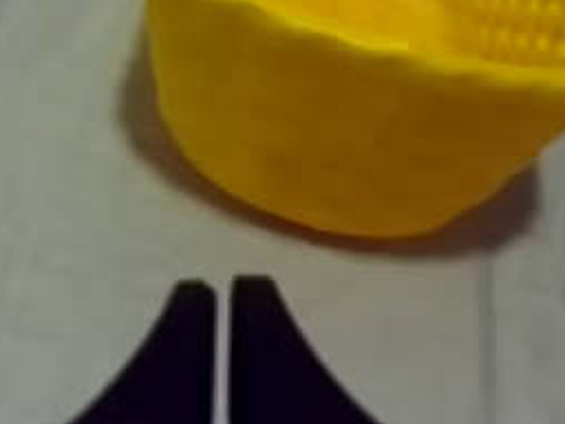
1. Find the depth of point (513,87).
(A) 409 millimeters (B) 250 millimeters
B
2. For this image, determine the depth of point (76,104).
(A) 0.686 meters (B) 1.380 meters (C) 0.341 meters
C
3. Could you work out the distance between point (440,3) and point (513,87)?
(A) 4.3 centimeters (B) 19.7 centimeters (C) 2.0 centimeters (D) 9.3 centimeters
B
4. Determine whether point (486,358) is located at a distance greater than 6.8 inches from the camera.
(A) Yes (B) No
A
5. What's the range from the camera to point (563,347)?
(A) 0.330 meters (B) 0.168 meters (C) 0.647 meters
A
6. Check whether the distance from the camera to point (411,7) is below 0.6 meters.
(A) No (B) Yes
B
